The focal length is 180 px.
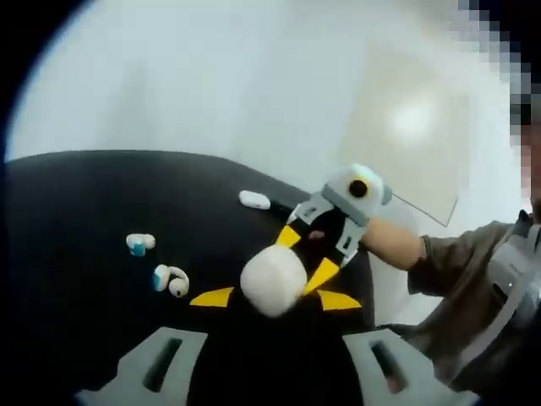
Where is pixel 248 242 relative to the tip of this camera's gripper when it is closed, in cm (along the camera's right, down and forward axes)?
(-3.0, -1.1, 8.6)

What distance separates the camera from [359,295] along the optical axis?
177mm

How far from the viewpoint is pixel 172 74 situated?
38.5cm

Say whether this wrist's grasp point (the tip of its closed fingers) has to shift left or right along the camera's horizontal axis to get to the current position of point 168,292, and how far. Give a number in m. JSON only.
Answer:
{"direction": "left", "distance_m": 0.073}

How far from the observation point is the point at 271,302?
0.106 meters

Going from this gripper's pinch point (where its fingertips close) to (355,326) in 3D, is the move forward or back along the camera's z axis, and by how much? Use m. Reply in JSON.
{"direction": "back", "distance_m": 0.065}

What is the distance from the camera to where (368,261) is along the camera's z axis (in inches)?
11.03

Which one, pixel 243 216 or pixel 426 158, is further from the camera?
pixel 426 158

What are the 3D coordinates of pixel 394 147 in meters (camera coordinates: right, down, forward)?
(0.471, -0.244, 0.570)

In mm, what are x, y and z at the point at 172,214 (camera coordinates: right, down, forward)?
(-130, 7, 197)

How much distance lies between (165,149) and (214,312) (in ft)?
2.082

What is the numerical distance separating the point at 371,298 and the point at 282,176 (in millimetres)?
634

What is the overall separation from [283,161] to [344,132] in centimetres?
28.6

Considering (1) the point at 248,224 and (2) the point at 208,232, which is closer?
(2) the point at 208,232

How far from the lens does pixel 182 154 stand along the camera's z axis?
565mm

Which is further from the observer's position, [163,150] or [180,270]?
[163,150]

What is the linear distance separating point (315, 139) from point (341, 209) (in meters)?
0.540

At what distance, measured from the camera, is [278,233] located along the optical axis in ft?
0.860

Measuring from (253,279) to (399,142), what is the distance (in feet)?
2.442

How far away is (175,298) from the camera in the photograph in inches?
3.89

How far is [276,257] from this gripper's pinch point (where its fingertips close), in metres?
0.016

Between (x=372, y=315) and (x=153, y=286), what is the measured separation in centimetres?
20.7

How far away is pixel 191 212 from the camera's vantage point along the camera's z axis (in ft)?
0.726

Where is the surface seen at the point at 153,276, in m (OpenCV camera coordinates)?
(-0.081, 0.045, 0.092)

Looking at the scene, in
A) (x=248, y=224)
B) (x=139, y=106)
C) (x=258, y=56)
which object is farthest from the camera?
(x=258, y=56)

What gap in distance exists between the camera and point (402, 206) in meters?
0.594

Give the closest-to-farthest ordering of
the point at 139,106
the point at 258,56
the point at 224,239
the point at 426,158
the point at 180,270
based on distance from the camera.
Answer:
the point at 180,270 < the point at 224,239 < the point at 139,106 < the point at 426,158 < the point at 258,56
